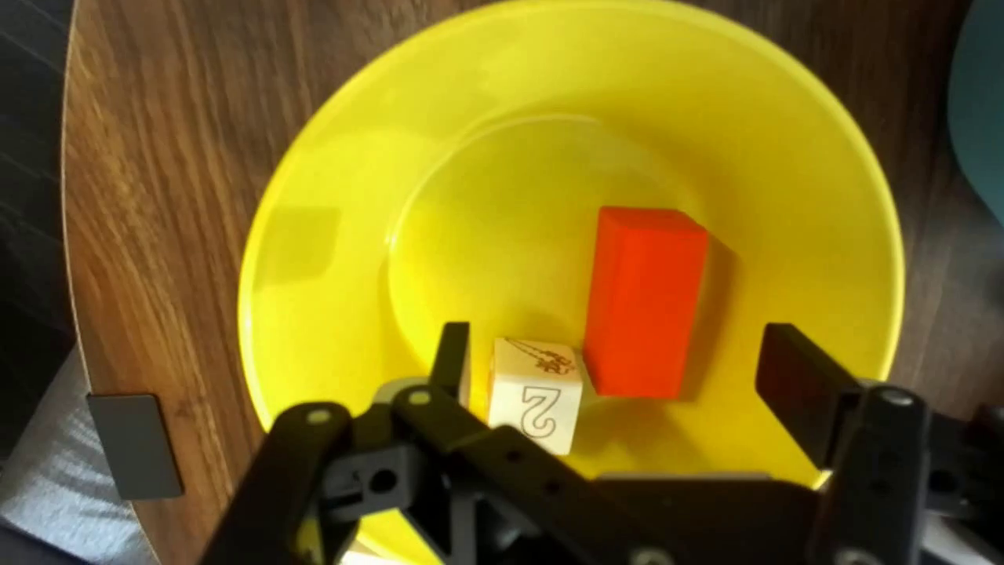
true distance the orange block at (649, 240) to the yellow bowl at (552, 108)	5.4 centimetres
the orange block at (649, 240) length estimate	6.3 centimetres
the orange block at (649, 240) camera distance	17.6 centimetres
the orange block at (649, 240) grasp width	3.7 centimetres
